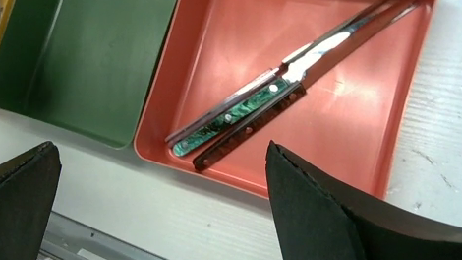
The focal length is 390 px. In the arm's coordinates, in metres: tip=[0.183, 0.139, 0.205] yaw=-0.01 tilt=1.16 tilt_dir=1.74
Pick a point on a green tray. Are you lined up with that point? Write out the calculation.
Green tray: pixel (74, 66)
Going straight down, the gripper lands at: (258, 179)
Offset right in the picture: about -0.196 m
Offset up in the picture: about 0.124 m
Picture right, in the arm's axes = (cos(yaw), sin(yaw)) = (cos(-0.01), sin(-0.01)) = (1.000, -0.010)
Picture up, in the arm's axes = (-sin(yaw), cos(yaw)) = (0.010, 1.000)
Move = offset right * picture right + offset up * picture up = -0.196 * (1.000, -0.010) + 0.124 * (0.010, 1.000) = (-0.195, 0.126) m
Goal = tip + move = (0.183, 0.139) + (-0.195, 0.126) = (-0.012, 0.265) m
Distance to move = sqrt((-0.195)^2 + 0.126^2) = 0.232 m
Lined up (within 0.02 m)? 0.232 >= 0.02, so no
